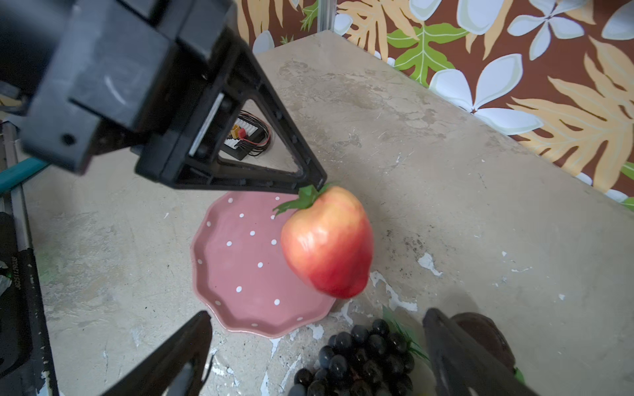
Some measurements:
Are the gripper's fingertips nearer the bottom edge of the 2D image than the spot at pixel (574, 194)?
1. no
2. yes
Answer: 2. yes
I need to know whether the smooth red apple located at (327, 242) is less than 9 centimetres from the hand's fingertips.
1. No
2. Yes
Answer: 2. Yes
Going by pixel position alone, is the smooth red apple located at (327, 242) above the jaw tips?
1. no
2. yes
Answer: 2. yes
